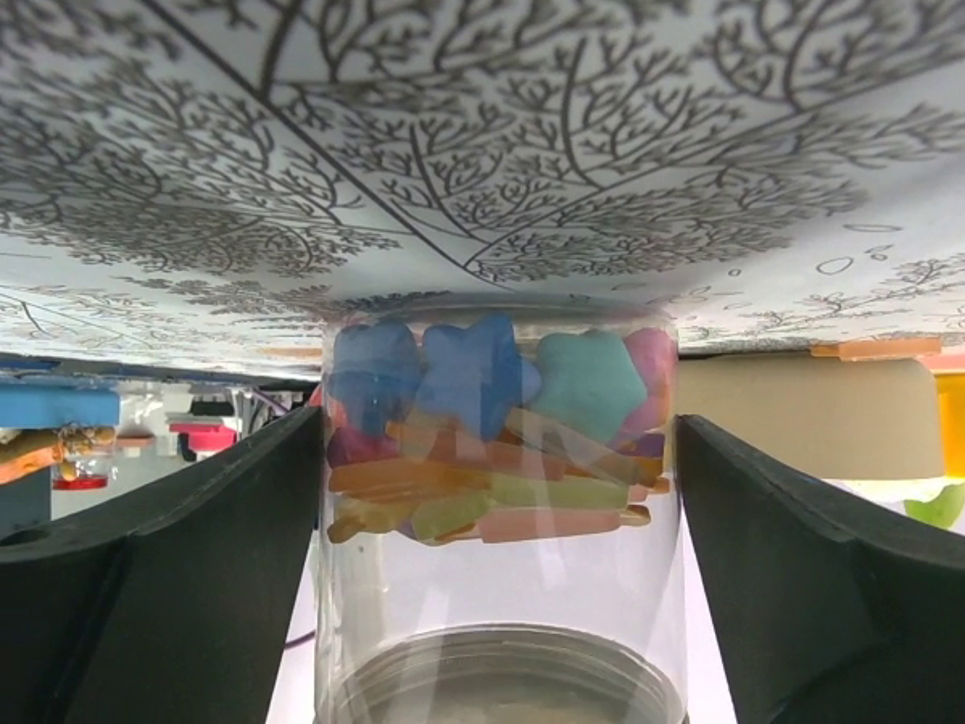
### What's the z-distance of the jar seen at (503, 553) from the camera (cm)? Number only.
11.6

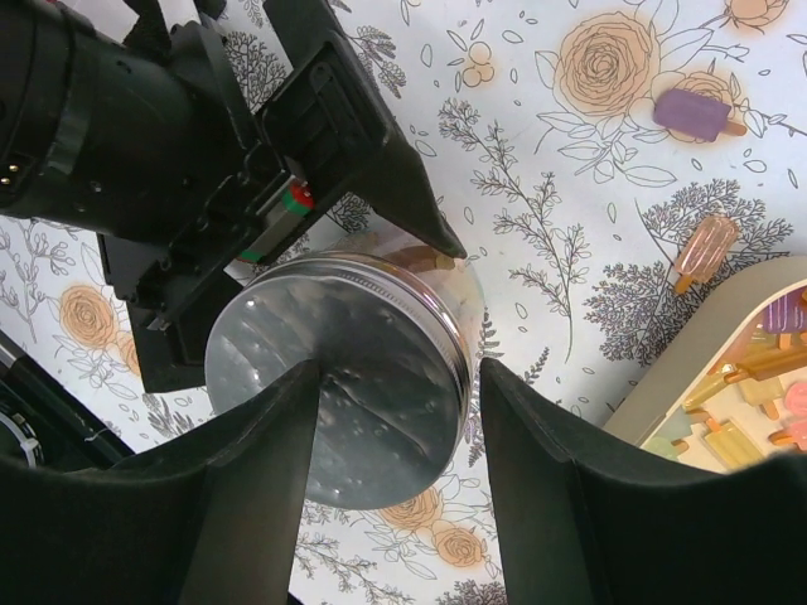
### What's the z-distance of the silver lid seen at (387, 345) from the camera (cm)? Number only.
13.9

